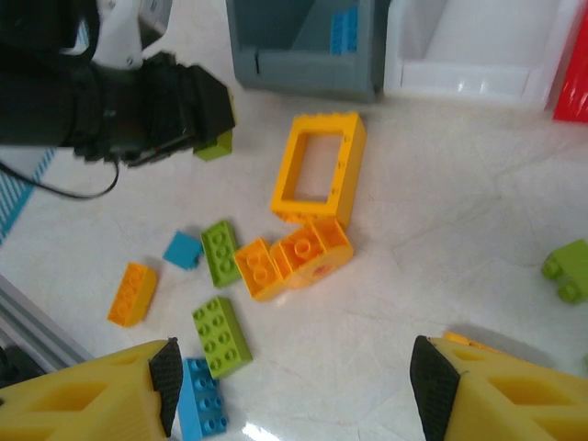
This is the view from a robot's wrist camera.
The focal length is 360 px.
(1) If this image is rotated 90 degrees clockwise, would the green brick seen at (219, 243) end up above or below the gripper?
Solution: above
(2) To tap the lime green lego seen at (227, 353) on the edge farthest from the gripper, which edge should the gripper aim for, left or right as seen by the camera?
Solution: left
